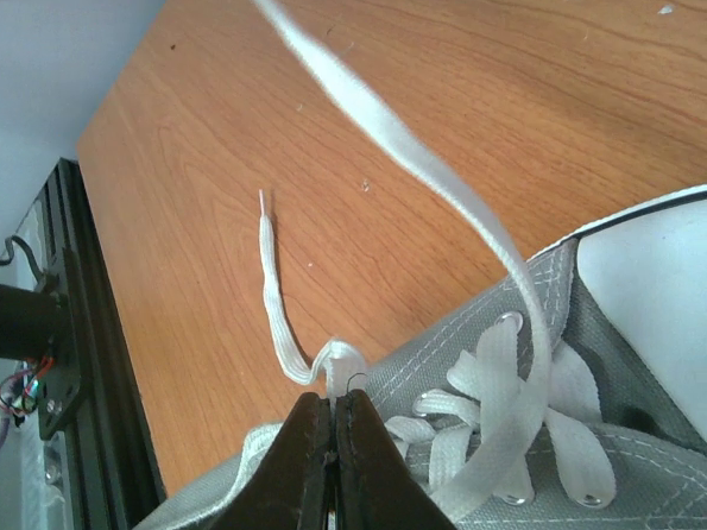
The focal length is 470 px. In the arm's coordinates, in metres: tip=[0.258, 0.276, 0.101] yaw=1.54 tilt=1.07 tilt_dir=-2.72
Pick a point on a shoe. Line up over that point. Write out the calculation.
Shoe: at (544, 411)
Spot straight below the gripper: (422, 429)
Offset right in the picture: about 0.031 m
Offset up in the picture: about 0.002 m
Picture right, in the arm's axes = (cos(yaw), sin(yaw)) = (cos(1.54), sin(1.54)) = (0.031, 1.000)
Picture up, in the arm's axes = (-sin(yaw), cos(yaw)) = (-1.000, 0.031)
Move = offset right * picture right + offset up * picture up = 0.031 * (0.031, 1.000) + 0.002 * (-1.000, 0.031) = (-0.001, 0.031) m
New position = tip + move = (0.258, 0.276) + (-0.001, 0.031) = (0.257, 0.307) m
Length of the move = sqrt((-0.001)^2 + 0.031^2) = 0.031 m
Already lined up (within 0.02 m)? 0.031 >= 0.02, so no
